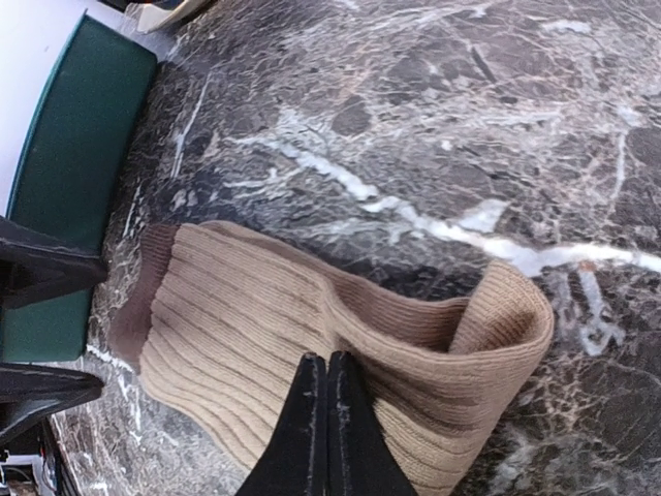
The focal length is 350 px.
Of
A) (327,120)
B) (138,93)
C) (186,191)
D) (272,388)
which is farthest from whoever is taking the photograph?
(138,93)

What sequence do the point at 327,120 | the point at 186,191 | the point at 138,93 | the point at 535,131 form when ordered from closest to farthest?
the point at 535,131
the point at 327,120
the point at 186,191
the point at 138,93

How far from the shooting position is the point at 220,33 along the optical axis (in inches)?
7.86

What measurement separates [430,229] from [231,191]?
0.307 ft

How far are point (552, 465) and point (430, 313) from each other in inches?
2.04

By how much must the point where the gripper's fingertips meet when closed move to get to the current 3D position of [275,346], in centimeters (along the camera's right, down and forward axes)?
(-1.5, 0.0, 2.6)

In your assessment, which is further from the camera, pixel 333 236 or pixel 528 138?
pixel 333 236

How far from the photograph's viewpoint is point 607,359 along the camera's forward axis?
0.061m

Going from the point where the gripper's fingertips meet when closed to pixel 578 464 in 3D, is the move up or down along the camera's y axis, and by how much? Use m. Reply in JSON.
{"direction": "down", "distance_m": 0.022}

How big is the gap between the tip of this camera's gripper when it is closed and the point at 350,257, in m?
0.041

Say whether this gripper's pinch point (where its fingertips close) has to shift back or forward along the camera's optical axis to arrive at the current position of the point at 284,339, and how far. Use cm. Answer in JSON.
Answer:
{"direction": "forward", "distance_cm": 2.4}

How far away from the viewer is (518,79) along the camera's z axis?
8.4 centimetres

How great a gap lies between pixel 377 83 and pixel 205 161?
0.100 meters

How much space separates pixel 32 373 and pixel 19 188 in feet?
0.620

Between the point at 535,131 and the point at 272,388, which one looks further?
the point at 272,388

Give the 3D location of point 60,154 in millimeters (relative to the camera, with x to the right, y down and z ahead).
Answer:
(-192, -70, 206)

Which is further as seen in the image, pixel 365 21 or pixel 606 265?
pixel 365 21

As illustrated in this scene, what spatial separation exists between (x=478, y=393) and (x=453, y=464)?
0.067 feet

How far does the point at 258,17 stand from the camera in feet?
0.573

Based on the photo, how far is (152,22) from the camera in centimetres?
25.5

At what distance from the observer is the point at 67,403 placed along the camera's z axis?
91mm

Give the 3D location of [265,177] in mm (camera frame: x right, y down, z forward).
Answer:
(-22, -29, 141)

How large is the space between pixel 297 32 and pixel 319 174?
8.2 cm

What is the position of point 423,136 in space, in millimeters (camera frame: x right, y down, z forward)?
(32, -34, 101)

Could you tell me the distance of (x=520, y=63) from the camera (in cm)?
8.4

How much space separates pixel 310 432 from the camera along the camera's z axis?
53 millimetres

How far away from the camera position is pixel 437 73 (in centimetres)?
10.1
